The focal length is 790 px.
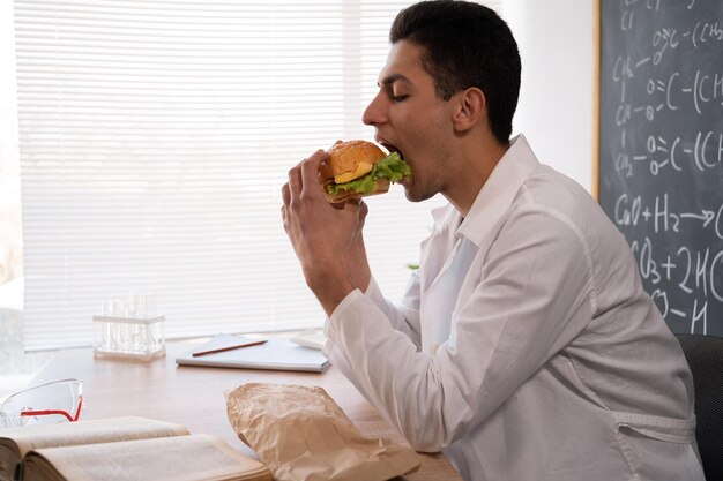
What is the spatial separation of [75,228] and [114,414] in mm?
2262

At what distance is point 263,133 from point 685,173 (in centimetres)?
202

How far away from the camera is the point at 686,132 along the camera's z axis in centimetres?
274

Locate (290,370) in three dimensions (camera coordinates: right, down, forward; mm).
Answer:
(-184, 337, 2037)

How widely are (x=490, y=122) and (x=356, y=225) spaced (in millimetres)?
385

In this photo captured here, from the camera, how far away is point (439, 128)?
1.78 meters

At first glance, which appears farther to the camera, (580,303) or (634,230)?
(634,230)

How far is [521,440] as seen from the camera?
4.88 feet

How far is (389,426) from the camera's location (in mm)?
1590

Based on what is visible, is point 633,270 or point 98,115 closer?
point 633,270

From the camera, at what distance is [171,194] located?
12.6 feet

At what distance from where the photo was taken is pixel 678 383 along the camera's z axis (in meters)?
1.54

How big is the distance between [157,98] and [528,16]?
75.9 inches

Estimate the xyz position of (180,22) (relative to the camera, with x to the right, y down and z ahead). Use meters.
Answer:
(-0.87, -1.05, 3.78)

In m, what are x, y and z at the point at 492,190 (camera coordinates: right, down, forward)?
(0.27, -0.10, 1.65)

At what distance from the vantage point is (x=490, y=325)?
1387 millimetres

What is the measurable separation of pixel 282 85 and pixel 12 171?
4.36ft

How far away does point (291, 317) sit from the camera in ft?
13.3

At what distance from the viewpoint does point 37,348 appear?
3707mm

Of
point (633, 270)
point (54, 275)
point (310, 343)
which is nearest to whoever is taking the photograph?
point (633, 270)

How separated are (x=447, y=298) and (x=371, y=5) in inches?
106

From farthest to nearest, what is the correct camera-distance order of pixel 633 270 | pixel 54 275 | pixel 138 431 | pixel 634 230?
pixel 54 275 → pixel 634 230 → pixel 633 270 → pixel 138 431

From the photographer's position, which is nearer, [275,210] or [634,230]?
[634,230]
